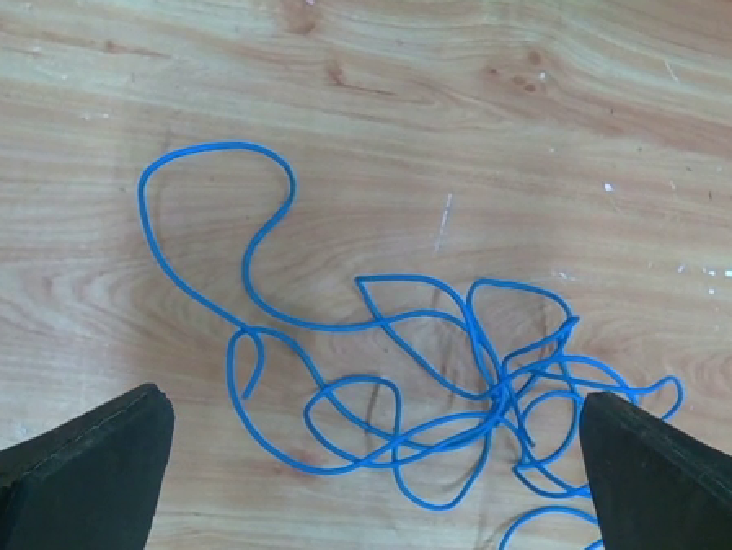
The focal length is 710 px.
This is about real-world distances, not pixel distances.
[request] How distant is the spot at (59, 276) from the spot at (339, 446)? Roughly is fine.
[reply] Measured in 3D, the distance from the spot at (339, 446) to the spot at (59, 276) is 11 centimeters.
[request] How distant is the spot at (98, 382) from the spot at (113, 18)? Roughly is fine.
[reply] Measured in 3D, the distance from the spot at (113, 18) to the spot at (98, 382) is 12 centimeters.
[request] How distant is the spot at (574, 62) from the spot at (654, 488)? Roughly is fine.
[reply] Measured in 3D, the distance from the spot at (654, 488) to the spot at (574, 62) is 21 centimeters.
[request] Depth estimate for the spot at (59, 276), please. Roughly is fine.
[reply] The spot at (59, 276) lies at roughly 24 centimeters from the camera.
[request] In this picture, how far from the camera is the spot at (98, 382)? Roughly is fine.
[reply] The camera sees the spot at (98, 382) at a depth of 24 centimeters.
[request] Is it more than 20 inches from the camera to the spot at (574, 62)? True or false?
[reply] False
